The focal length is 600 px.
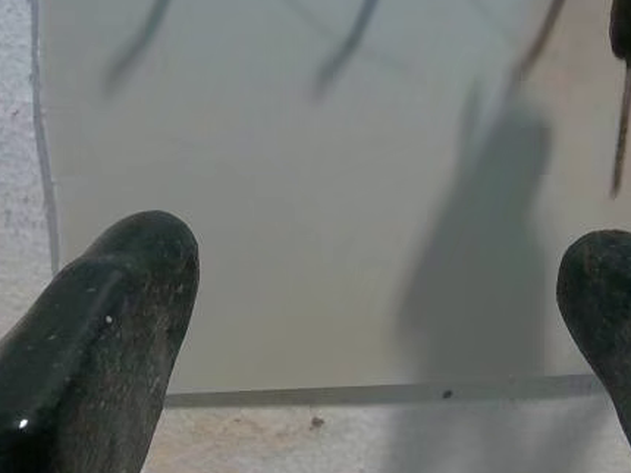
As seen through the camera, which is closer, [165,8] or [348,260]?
[165,8]

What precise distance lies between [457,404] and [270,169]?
0.372ft

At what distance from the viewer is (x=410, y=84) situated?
17.7 cm

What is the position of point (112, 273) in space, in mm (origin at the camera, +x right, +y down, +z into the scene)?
(-25, 5, 74)

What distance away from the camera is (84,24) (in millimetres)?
164

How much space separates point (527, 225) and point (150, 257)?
0.485ft

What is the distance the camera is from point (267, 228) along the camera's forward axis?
0.189 m

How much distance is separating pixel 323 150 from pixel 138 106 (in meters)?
0.056

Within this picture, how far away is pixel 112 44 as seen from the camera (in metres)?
0.166

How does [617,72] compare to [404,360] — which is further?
[404,360]

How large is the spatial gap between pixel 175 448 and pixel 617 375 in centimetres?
17.1

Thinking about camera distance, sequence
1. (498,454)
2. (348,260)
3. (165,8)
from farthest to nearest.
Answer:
(498,454) > (348,260) > (165,8)

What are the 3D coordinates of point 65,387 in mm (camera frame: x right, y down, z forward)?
(-24, 15, 60)

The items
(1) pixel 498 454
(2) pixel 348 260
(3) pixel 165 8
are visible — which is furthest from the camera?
(1) pixel 498 454

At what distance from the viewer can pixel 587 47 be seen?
17.8cm

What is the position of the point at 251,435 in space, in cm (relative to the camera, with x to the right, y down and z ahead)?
(-2.3, 7.1, 21.9)

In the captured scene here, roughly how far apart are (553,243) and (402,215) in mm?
54

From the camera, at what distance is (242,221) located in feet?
0.614

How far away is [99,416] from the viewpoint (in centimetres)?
6.6

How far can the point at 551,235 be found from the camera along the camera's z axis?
0.199 m

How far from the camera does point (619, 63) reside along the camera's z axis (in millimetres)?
180

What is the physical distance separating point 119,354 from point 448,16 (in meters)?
0.142
